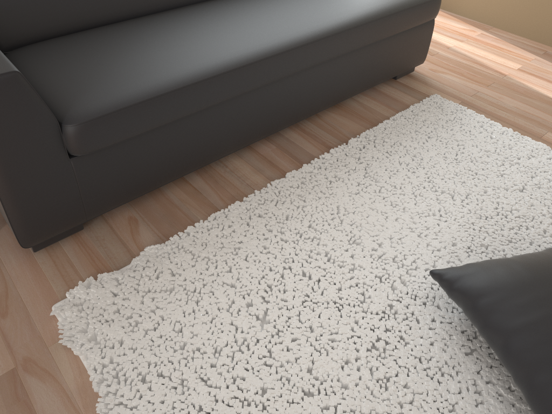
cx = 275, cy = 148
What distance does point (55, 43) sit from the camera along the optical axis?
5.75ft

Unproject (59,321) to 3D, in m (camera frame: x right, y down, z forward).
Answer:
(-0.62, 0.49, 1.35)

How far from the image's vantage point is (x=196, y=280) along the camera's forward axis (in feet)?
4.82

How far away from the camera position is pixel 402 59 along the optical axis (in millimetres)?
2509

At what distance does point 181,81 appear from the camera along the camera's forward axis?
5.22ft

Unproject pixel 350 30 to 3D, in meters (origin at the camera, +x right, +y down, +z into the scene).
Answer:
(0.32, -0.51, 2.05)

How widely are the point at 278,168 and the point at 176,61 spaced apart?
0.61m

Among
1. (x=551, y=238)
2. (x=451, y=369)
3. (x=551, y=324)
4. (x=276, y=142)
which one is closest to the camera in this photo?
(x=551, y=324)

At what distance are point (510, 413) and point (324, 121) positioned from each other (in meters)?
1.40

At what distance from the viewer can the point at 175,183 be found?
1.88 m

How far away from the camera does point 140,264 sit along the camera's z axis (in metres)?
1.51

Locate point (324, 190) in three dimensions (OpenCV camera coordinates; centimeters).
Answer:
(19, 16, 183)

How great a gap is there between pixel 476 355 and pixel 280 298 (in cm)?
56

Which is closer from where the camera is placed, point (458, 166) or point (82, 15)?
point (82, 15)

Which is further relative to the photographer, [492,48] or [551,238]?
[492,48]

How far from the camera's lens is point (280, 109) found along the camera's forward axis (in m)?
2.02

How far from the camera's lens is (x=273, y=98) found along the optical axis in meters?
1.95

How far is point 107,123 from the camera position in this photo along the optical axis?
1.44m

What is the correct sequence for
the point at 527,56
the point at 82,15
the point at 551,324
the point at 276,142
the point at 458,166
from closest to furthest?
the point at 551,324
the point at 82,15
the point at 458,166
the point at 276,142
the point at 527,56

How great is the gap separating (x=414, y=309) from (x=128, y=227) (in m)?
0.99

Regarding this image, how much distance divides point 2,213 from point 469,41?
282 cm

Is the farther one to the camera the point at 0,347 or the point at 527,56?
the point at 527,56

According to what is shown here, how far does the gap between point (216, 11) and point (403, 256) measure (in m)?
1.27
